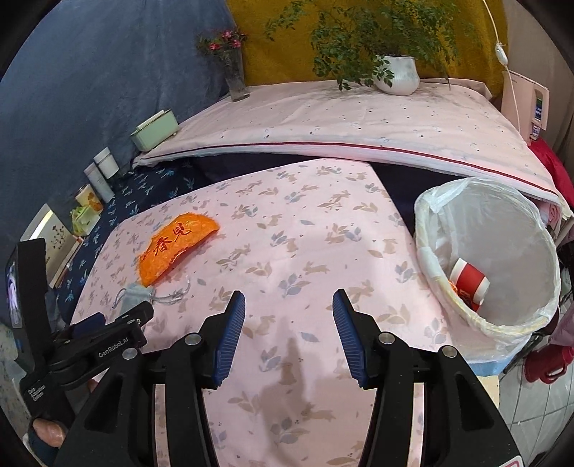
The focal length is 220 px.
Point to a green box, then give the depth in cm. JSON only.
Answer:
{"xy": [154, 129], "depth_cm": 69.2}

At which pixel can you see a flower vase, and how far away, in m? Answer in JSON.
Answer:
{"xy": [235, 77], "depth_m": 0.863}

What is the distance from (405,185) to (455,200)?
0.373ft

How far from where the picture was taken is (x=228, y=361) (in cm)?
7.5

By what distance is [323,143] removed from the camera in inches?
15.38

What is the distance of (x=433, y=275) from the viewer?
189 mm

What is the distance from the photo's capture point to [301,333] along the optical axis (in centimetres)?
20.5

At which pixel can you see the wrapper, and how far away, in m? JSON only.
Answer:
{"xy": [176, 247], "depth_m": 0.297}

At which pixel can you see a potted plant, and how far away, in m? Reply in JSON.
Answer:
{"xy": [396, 73], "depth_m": 0.470}

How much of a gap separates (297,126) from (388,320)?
407 millimetres

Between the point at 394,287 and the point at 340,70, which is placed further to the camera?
the point at 340,70

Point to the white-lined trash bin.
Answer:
(494,259)

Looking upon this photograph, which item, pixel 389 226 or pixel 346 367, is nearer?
pixel 346 367

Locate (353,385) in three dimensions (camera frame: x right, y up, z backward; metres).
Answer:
(0.057, -0.126, -0.160)

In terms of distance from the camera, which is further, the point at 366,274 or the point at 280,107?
the point at 280,107

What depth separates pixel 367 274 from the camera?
228 mm

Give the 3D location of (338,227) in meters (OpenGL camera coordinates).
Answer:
(0.064, 0.017, -0.282)

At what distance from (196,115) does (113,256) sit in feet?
2.77

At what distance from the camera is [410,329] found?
6.89 inches

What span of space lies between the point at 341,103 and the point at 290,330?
0.60 metres

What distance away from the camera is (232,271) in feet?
0.92

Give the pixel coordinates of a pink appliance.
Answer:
(530,104)

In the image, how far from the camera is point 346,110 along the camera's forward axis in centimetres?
48.7
